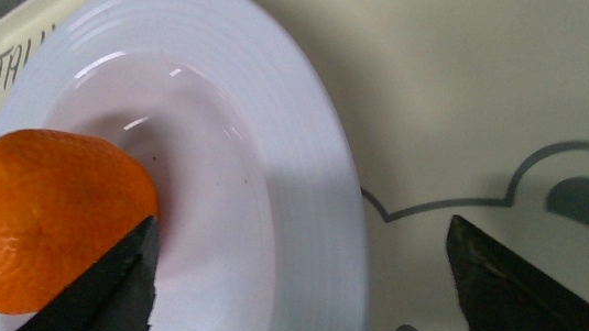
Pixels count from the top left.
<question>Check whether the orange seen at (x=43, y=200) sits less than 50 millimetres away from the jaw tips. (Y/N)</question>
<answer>N.</answer>
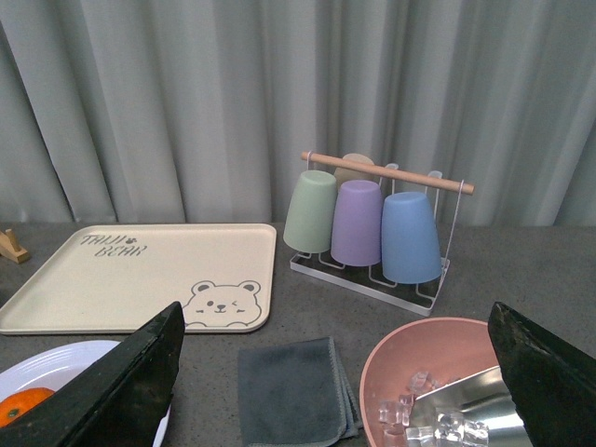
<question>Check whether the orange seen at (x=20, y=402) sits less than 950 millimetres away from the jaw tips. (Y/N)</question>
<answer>Y.</answer>
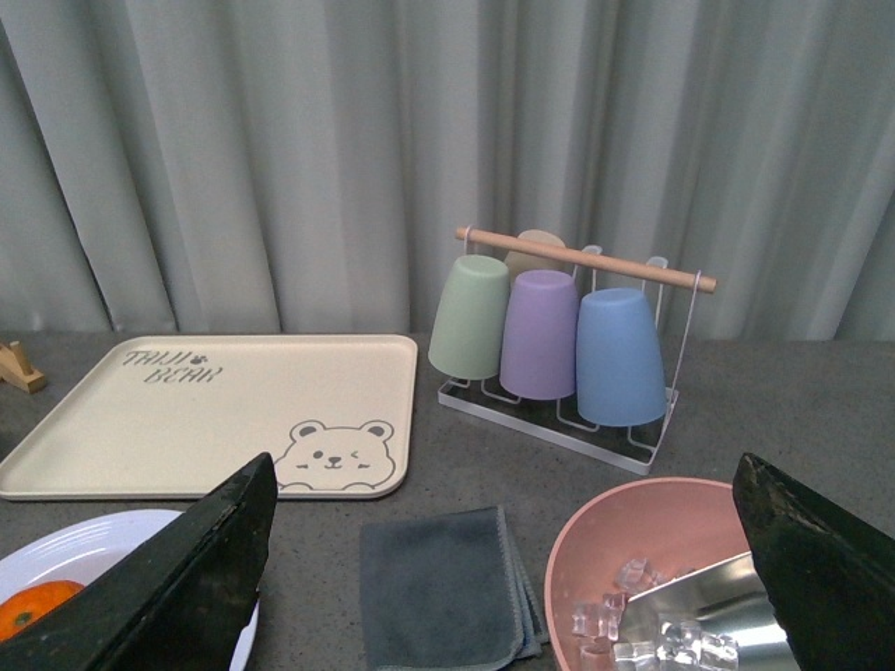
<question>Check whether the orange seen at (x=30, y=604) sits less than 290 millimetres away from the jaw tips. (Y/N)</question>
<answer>N.</answer>
